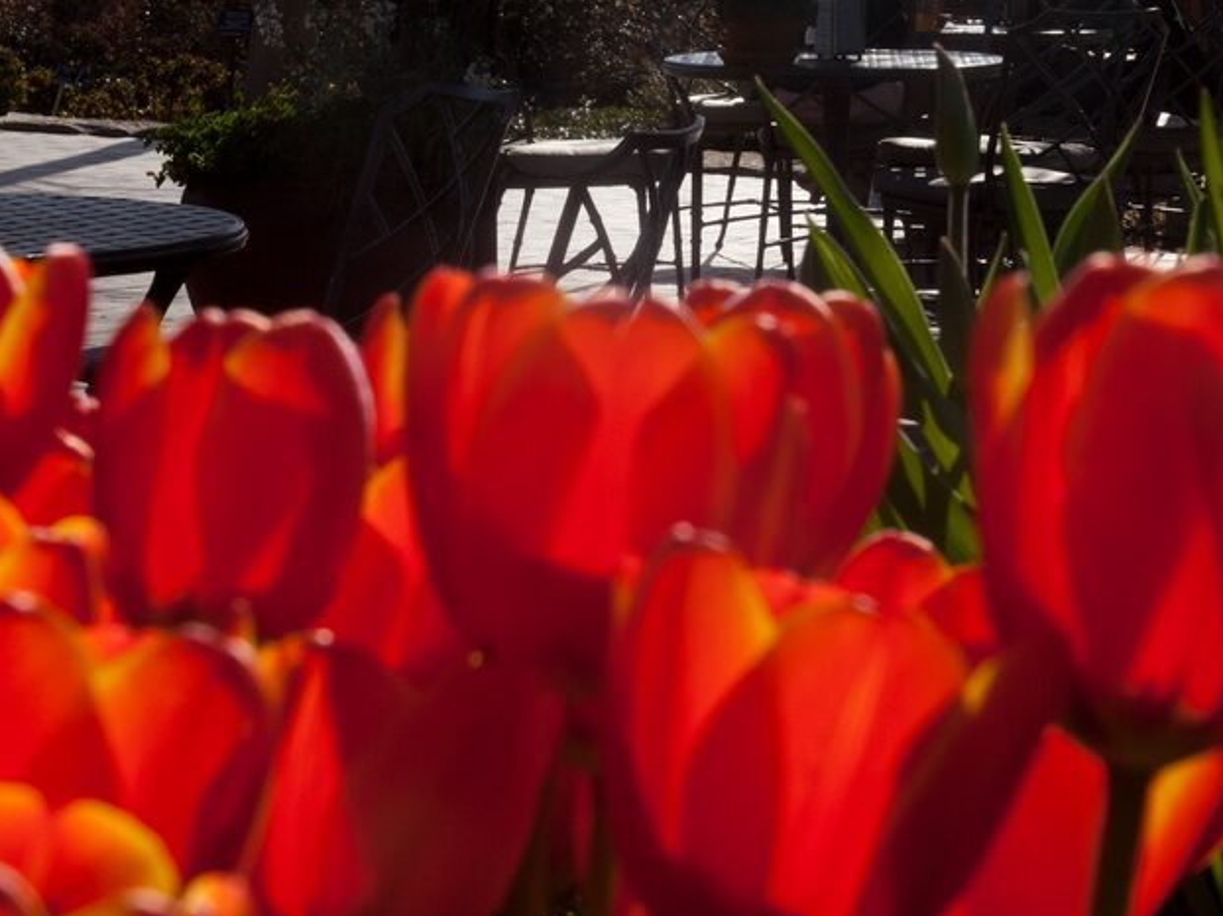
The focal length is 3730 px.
* **the orange tulip @ (1151, 492) depth estimate:** 55.6 centimeters
